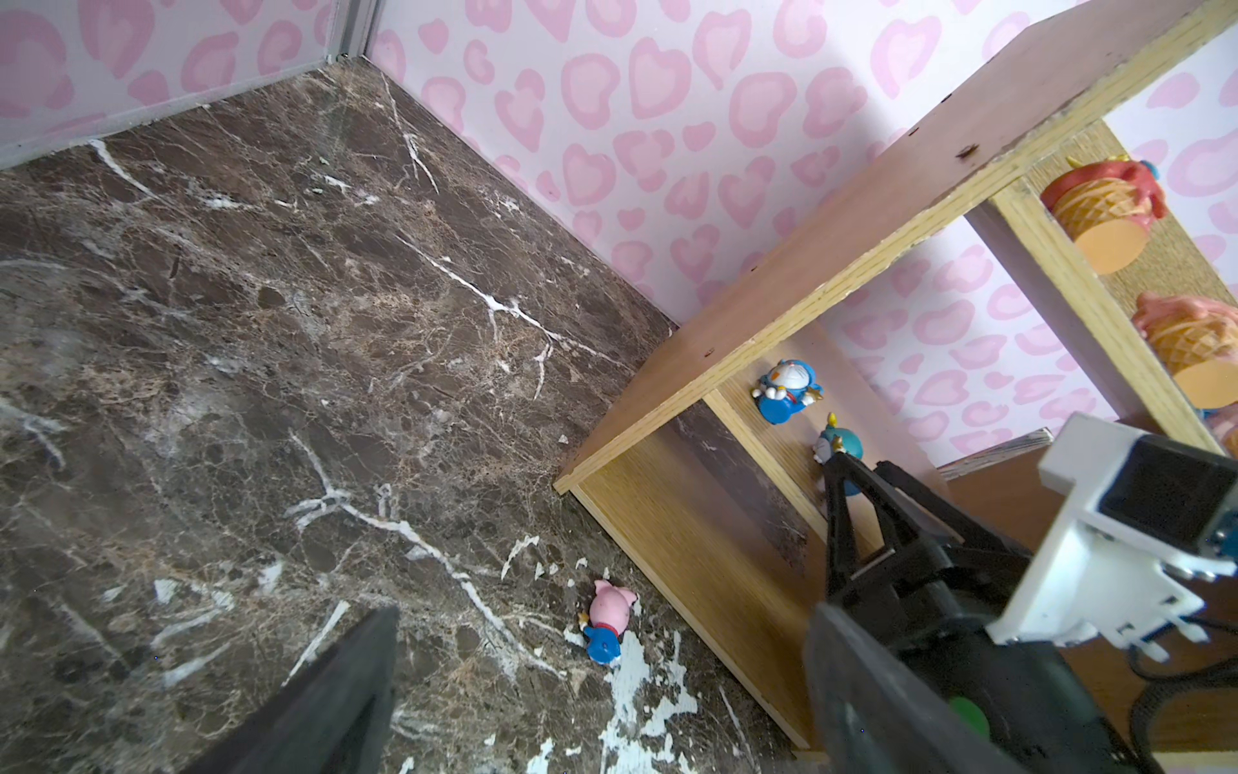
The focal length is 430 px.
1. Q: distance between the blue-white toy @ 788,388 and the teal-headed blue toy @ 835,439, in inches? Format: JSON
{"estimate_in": 1.7}
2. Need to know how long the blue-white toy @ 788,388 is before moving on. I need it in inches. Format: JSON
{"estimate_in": 1.8}
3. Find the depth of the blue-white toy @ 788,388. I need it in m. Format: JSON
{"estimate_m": 0.277}
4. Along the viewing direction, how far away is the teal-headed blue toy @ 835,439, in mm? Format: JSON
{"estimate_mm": 278}
